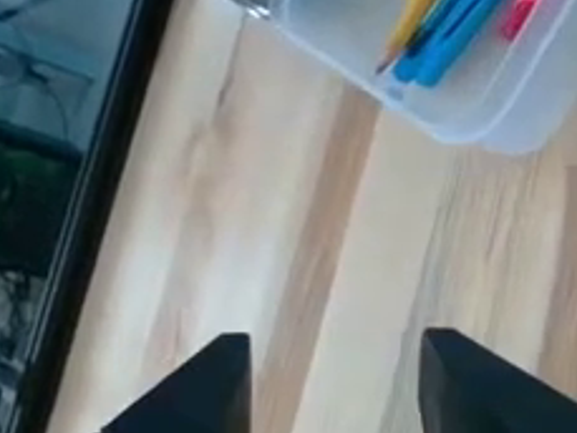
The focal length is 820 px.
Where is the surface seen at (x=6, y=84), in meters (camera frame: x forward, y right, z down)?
(3.361, -1.173, -0.549)

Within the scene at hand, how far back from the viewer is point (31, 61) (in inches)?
134.03

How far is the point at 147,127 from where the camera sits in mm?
492

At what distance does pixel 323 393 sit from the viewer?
0.295 meters

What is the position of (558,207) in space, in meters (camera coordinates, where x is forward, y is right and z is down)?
(0.236, 0.077, -0.002)

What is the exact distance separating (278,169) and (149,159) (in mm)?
138

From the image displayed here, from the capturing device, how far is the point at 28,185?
286.4cm

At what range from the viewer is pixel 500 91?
0.227 meters

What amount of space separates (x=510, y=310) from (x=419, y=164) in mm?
69

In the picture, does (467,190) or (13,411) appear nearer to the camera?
(467,190)

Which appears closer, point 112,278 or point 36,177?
point 112,278

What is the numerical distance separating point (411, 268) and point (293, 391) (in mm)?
71

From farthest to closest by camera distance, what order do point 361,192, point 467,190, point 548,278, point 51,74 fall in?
point 51,74, point 361,192, point 467,190, point 548,278

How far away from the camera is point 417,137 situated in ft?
0.959

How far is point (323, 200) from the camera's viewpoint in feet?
1.076

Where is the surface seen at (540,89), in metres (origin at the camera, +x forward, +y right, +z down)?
(0.229, 0.070, -0.035)

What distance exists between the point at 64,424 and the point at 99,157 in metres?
0.162

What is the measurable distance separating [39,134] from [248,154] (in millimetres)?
2772

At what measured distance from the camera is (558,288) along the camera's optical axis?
22.8 centimetres

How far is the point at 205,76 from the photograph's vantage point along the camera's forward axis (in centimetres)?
44.7

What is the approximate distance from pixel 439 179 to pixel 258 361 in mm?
110

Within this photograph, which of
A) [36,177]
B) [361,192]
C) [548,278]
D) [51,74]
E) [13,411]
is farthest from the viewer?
[51,74]

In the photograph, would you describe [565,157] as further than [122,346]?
No
